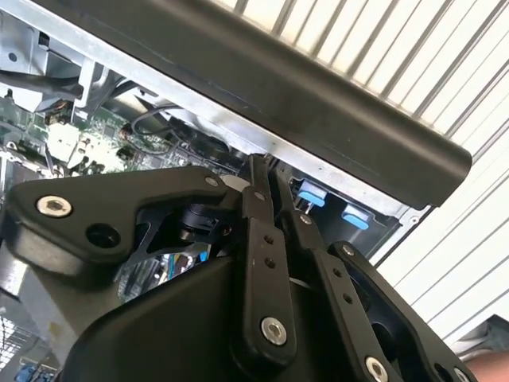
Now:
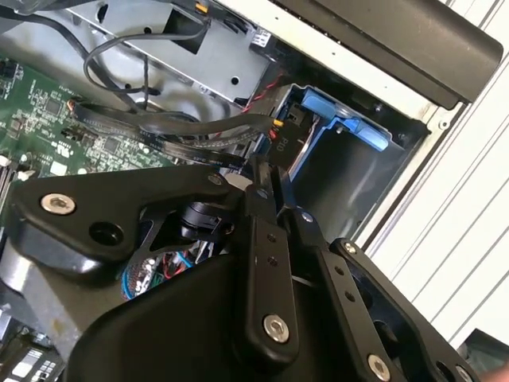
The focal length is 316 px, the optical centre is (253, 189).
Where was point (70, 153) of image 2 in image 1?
[124, 167]
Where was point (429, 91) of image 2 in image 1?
[402, 196]
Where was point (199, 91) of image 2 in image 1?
hidden
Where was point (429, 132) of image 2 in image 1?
[401, 225]
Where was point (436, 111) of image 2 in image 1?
[407, 210]
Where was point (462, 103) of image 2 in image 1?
[430, 206]
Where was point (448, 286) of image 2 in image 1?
[458, 286]
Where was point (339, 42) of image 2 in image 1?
[324, 161]
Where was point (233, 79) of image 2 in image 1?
hidden
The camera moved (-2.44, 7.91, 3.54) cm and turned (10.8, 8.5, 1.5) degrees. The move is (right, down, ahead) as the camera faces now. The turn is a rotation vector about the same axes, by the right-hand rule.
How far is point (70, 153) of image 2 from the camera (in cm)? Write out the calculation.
Match in image 1: (124, 167)
Lens distortion: small
Corrected for the turn = (124, 167) rotated by (-10.8, -8.5, -1.5) degrees = (64, 232)
Parallax in y = 232 - 153 = 79 px
Pixels from centre = 232 - 189 = 43 px
Depth = (focal length · move down - pixels from centre · move ahead) / parallax = (316 · 7.91 - 43 · 3.54) / 79 = (2499.56 - 152.22) / 79 = 2347.34 / 79 = 29.7 cm
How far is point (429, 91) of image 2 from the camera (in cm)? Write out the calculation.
Match in image 1: (402, 196)
Lens distortion: small
Corrected for the turn = (402, 196) rotated by (-10.8, -8.5, -1.5) degrees = (351, 251)
Parallax in y = 251 - 91 = 160 px
Pixels from centre = 251 - 189 = 62 px
Depth = (focal length · move down - pixels from centre · move ahead) / parallax = (316 · 7.91 - 62 · 3.54) / 160 = (2499.56 - 219.48) / 160 = 2280.08 / 160 = 14.3 cm
